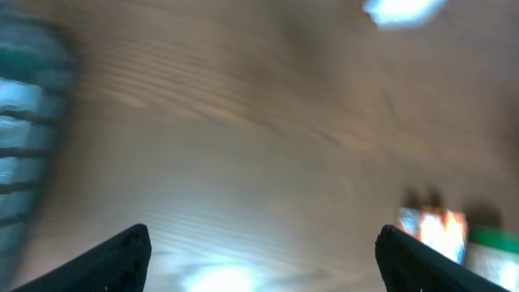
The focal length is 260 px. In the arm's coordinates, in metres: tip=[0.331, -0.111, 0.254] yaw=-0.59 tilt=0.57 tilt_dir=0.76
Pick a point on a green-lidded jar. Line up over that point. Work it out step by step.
Green-lidded jar: pixel (492, 251)
Where the gripper would land: (232, 191)
Offset right in the image: about 0.355 m
Offset up in the image: about -0.080 m
Image right, in the arm's axes = (cos(yaw), sin(yaw)) = (cos(-0.59), sin(-0.59)) = (0.831, -0.556)
Image up, in the arm's axes = (-sin(yaw), cos(yaw)) = (0.556, 0.831)
Move = offset right * image right + offset up * image up = 0.355 * (0.831, -0.556) + (-0.080) * (0.556, 0.831) = (0.251, -0.264) m
Goal = tip + move = (0.331, -0.111) + (0.251, -0.264) = (0.582, -0.375) m
Length of the move = sqrt(0.251^2 + (-0.264)^2) = 0.364 m
Lined up before the move (within 0.02 m)? 0.364 >= 0.02, so no
